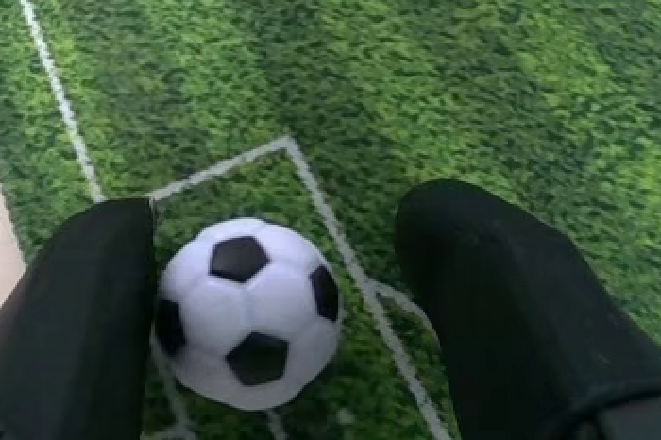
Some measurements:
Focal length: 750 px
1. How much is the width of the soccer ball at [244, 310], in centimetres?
About 2.2 centimetres across.
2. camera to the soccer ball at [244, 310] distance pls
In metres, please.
Roughly 0.084 metres.
